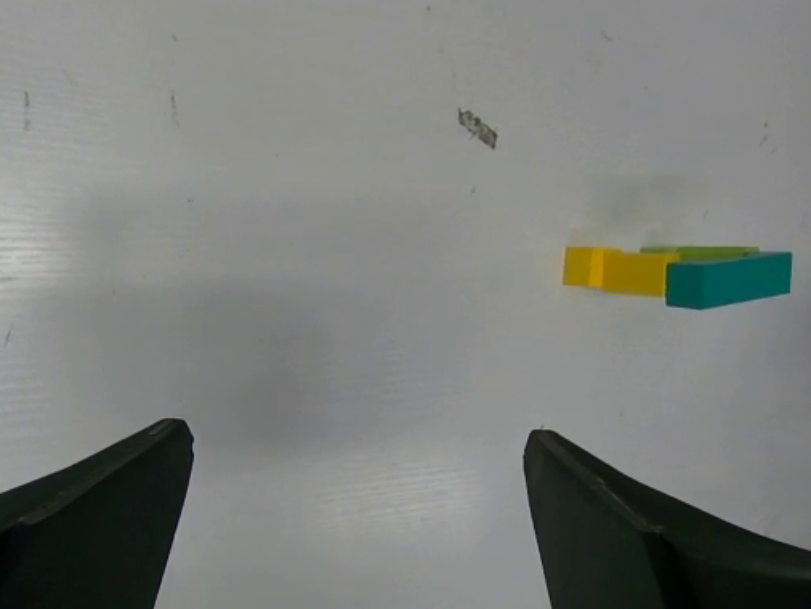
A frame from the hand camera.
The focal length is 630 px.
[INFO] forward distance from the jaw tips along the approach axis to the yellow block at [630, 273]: 0.206 metres.
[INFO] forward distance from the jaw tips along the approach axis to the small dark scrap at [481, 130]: 0.268 metres.
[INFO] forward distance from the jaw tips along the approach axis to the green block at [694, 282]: 0.171 metres.
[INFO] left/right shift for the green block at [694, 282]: Right by 0.176 metres.
